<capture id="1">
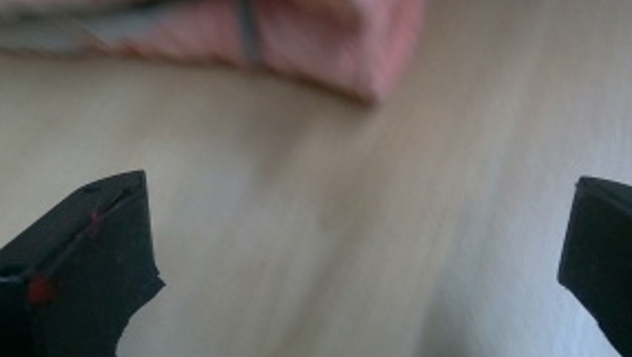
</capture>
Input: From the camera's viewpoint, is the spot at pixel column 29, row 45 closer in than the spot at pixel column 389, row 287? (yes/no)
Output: No
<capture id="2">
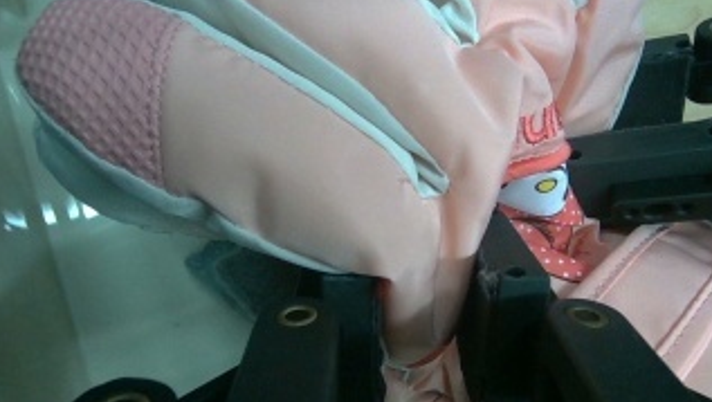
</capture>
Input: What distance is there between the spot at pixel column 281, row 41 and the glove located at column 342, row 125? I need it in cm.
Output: Approximately 1.4 cm
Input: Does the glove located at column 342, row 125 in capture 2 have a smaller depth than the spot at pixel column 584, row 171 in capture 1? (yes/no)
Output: Yes
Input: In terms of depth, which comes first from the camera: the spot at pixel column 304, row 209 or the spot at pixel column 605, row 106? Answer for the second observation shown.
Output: The spot at pixel column 304, row 209
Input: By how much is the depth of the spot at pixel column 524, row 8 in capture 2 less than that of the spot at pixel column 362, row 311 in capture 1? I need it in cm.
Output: 5.8 cm
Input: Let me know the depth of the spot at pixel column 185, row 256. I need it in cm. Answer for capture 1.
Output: Approximately 15.2 cm
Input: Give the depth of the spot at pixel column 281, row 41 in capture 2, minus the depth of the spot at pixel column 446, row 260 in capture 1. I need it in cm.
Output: -7.5 cm
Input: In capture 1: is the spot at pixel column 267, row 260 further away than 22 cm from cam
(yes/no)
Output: No
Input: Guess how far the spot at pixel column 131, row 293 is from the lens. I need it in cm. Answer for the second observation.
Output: Approximately 16.3 cm
